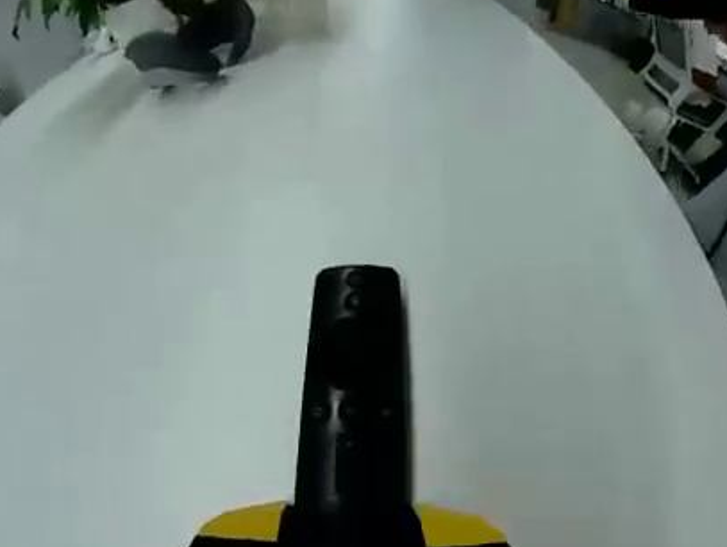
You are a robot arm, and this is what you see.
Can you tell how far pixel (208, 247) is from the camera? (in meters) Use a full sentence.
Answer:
The distance between the lens and pixel (208, 247) is 0.199 m.
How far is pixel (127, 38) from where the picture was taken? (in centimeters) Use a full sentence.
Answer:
The distance from the camera to pixel (127, 38) is 35.4 cm.
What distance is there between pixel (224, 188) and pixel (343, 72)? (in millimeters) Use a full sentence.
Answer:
The 3D distance between pixel (224, 188) and pixel (343, 72) comes to 210 mm.
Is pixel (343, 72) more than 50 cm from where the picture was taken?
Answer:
no
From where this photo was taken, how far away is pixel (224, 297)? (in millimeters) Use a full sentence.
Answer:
From where the picture was taken, pixel (224, 297) is about 177 mm away.
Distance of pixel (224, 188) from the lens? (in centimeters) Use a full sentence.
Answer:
Measured from the camera, pixel (224, 188) is 23.3 cm away.
